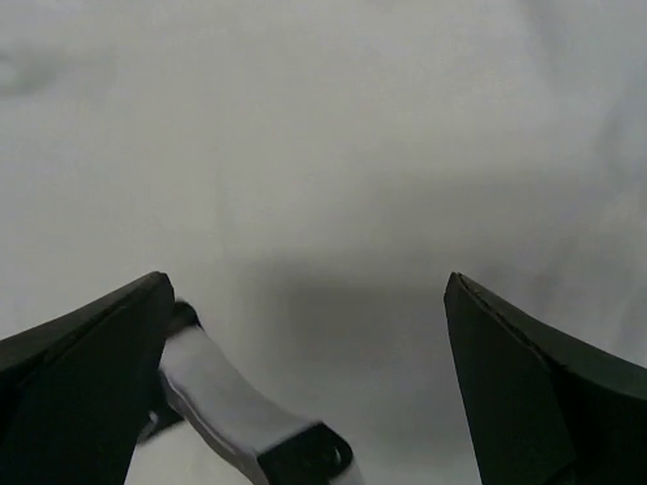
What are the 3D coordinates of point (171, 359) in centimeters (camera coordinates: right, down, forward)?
(-6.8, 5.2, 22.9)

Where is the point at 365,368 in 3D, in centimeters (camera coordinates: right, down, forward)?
(1.8, 5.2, 21.3)

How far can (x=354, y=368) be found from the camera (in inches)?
8.42

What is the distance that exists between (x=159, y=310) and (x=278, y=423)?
4.15 inches

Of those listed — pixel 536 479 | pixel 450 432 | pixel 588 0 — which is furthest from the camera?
pixel 450 432

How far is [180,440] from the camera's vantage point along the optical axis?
0.23m

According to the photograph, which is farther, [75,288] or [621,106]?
[75,288]

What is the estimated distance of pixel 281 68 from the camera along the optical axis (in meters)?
0.20

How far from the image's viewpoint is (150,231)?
0.727ft

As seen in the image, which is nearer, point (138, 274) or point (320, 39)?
point (320, 39)

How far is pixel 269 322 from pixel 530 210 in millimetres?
114

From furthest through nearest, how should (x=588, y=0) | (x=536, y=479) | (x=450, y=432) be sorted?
(x=450, y=432) > (x=588, y=0) > (x=536, y=479)

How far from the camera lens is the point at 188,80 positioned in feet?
0.68

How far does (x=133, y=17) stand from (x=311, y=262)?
0.410ft

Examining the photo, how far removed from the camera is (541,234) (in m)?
0.19

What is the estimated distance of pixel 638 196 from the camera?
183mm

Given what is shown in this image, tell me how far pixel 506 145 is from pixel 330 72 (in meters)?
0.07

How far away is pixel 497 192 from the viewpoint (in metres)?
0.19

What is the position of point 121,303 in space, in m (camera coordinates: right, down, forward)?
(-0.046, 0.014, 0.117)

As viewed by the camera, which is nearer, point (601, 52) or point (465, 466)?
point (601, 52)

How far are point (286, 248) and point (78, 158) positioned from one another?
10.0 centimetres

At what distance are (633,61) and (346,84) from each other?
103mm

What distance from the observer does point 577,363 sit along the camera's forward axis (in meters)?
0.08
